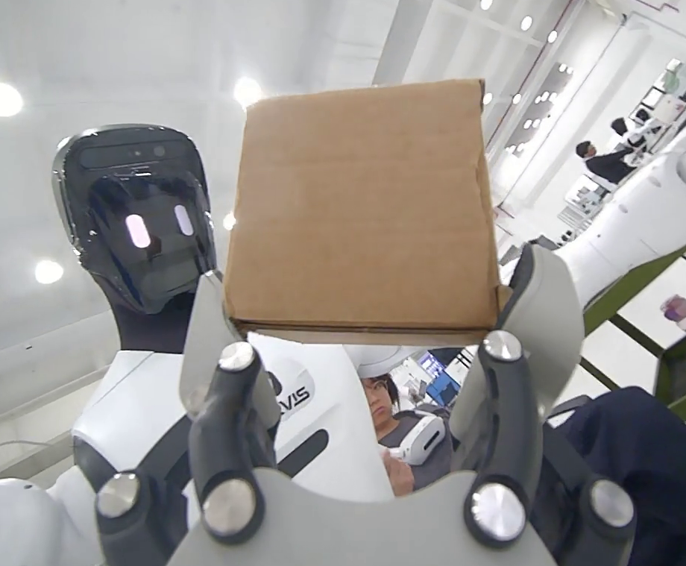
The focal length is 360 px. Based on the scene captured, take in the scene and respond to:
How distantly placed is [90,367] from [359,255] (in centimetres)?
614.7

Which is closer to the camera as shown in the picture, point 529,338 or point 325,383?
point 529,338

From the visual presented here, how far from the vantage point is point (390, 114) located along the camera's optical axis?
10.7cm

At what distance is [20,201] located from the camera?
330.9cm

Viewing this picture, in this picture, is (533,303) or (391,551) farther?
(533,303)

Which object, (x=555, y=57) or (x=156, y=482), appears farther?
(x=555, y=57)

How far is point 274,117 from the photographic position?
116 mm

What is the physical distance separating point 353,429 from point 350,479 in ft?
0.165

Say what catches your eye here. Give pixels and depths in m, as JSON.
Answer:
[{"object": "ceiling lights", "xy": [1, 97], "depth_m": 2.737}, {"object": "carton", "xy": [359, 204], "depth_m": 0.103}]

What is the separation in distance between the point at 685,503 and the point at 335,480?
1.895 ft

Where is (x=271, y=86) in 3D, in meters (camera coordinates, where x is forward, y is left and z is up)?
(4.173, 0.872, 2.339)

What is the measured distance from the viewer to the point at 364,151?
0.107m

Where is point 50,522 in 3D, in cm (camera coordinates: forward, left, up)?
(30.5, 24.6, -20.1)

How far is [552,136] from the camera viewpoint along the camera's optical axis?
602.1 centimetres

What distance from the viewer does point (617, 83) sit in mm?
5135

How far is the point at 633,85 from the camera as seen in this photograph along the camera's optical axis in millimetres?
4940

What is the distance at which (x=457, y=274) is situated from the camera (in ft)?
0.305

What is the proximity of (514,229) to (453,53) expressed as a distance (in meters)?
3.284
